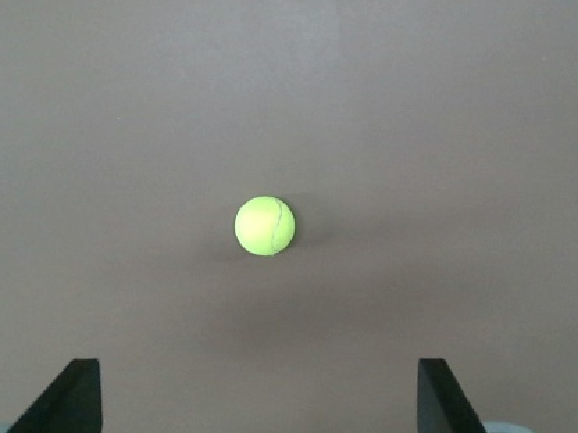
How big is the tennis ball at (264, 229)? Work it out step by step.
Actual span ≈ 6.5 cm
Opposite edges: (264, 196), (264, 256)
Span in pixels = 256 − 196 = 60 px
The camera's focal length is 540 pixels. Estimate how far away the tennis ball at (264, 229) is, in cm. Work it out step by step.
Distance from the camera = focal length × actual span / span in pixels = 540 × 6.5 / 60 = 58.5 cm
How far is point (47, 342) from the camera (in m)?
0.656
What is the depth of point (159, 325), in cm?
65.0
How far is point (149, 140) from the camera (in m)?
0.627
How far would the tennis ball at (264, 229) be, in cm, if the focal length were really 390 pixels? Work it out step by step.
Distance from the camera = focal length × actual span / span in pixels = 390 × 6.5 / 60 = 42.2 cm
